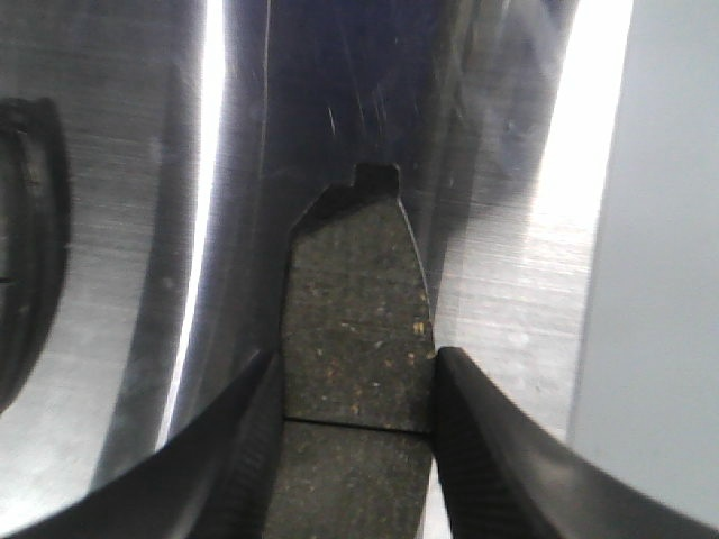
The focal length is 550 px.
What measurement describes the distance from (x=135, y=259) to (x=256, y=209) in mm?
44

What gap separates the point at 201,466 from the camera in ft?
0.246

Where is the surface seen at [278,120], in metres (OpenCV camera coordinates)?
(-0.028, -0.045, 0.190)

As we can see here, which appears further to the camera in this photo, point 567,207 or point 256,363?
point 567,207

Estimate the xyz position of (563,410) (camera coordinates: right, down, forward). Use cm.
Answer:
(7.3, 5.7, 20.0)

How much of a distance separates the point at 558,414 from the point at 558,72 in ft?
0.399

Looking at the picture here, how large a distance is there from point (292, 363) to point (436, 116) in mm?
108

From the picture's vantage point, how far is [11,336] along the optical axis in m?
0.184

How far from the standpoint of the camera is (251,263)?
0.623ft

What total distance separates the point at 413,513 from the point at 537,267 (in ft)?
0.388

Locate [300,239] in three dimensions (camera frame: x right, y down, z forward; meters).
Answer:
(-0.013, -0.003, 0.120)

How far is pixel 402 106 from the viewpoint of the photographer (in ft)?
0.619

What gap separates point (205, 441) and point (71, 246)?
0.434 feet

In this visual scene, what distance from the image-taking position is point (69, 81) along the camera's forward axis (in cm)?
19.1

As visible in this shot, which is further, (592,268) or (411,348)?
(592,268)

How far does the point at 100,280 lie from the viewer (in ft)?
0.616

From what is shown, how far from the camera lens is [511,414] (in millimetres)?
91

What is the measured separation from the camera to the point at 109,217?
188mm

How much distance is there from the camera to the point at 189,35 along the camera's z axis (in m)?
0.193

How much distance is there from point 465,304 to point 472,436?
10.9cm
